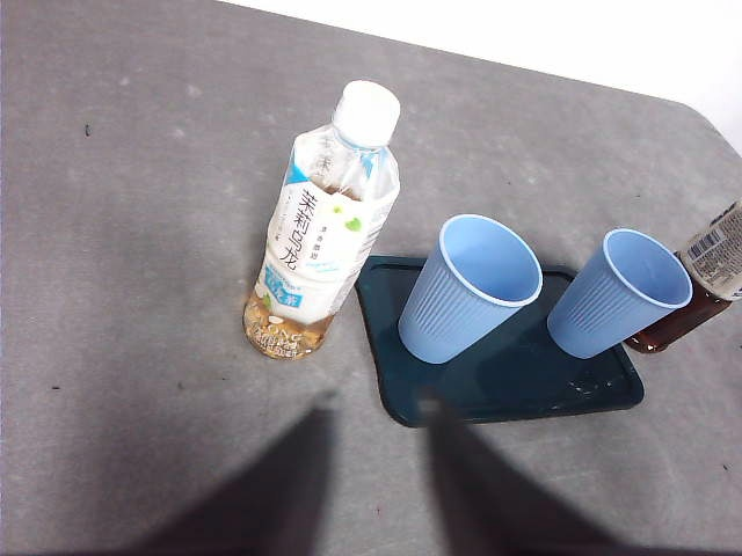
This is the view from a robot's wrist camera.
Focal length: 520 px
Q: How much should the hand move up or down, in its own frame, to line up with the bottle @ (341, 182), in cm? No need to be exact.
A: 2 cm up.
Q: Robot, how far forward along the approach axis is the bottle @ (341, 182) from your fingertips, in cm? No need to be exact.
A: 17 cm.
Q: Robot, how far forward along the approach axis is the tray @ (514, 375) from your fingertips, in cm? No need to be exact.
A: 29 cm.
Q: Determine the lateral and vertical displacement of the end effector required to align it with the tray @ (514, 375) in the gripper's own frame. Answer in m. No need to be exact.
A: 0.12 m to the right, 0.17 m down.
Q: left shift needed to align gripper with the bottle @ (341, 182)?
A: Yes.
